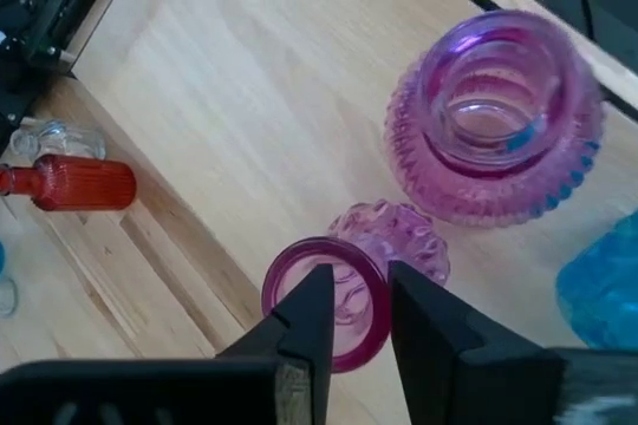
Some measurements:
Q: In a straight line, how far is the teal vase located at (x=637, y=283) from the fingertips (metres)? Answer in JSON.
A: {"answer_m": 0.073}
